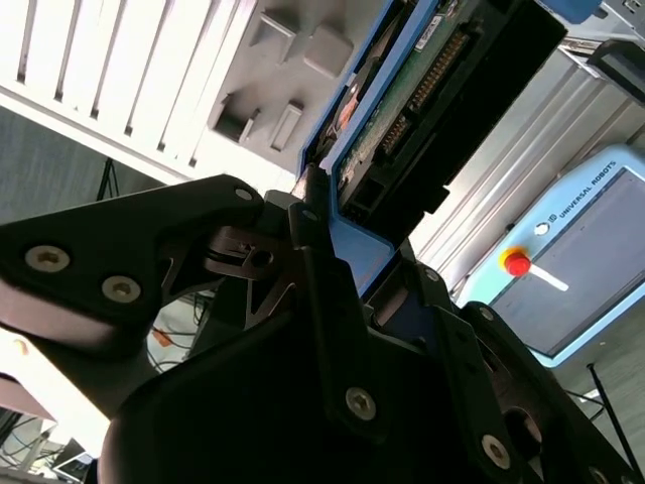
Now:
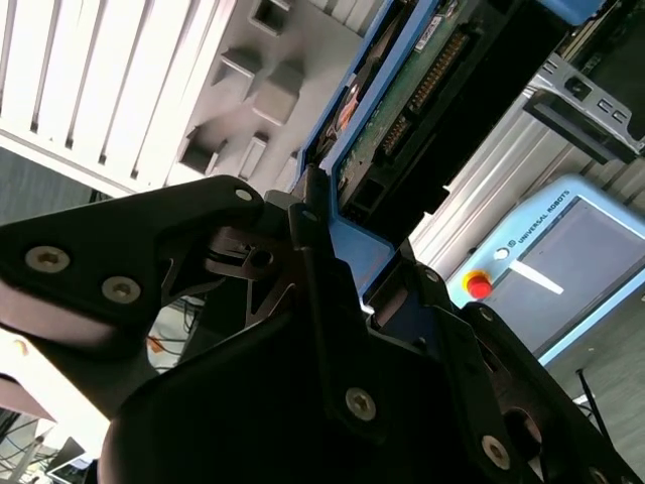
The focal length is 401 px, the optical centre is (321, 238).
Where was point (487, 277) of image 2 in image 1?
[525, 254]
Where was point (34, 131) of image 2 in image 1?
[59, 100]
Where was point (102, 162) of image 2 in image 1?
[128, 134]
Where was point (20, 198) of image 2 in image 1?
[28, 189]
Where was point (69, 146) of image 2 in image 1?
[94, 116]
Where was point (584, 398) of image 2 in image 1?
[595, 393]
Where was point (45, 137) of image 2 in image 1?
[70, 106]
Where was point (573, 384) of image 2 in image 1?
[584, 379]
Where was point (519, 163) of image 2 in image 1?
[561, 134]
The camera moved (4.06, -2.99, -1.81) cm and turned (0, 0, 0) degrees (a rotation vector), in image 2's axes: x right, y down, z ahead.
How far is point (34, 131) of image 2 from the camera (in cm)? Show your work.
Match in image 1: (59, 100)
Lens distortion: small
With the camera's turn undone = (59, 100) rotated by (0, 0, 0) degrees = (59, 100)
Disparity in y = 100 - 131 = -31 px
Pixels from centre = 100 - 238 = -138 px
Depth = (focal length · move down - pixels from centre · move ahead) / disparity = (401 · (-2.99) - (-138) · (-1.81)) / (-31) = (-1198.99 - 249.78) / (-31) = -1448.77 / (-31) = 46.7 cm
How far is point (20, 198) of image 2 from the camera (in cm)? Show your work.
Match in image 1: (28, 189)
Lens distortion: small
With the camera's turn undone = (28, 189) rotated by (0, 0, 0) degrees = (28, 189)
Disparity in y = 189 - 198 = -9 px, too small to triangulate
Depth by eye ≈ 141.4 cm
